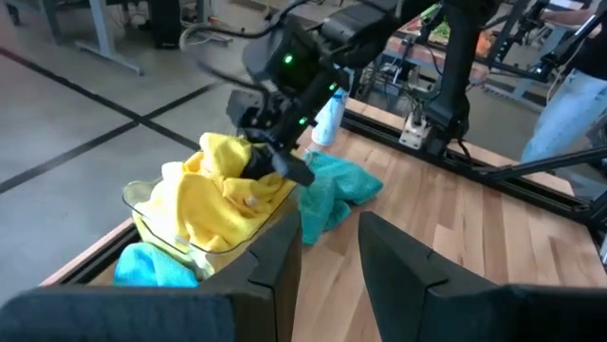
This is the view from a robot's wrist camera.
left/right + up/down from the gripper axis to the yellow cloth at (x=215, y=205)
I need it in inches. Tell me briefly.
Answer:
Move the gripper 4.8 inches left and 4.3 inches down.
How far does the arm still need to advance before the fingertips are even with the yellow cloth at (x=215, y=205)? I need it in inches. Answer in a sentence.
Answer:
Along where the gripper points, the separation between its tips and the yellow cloth at (x=215, y=205) is 9.7 inches.
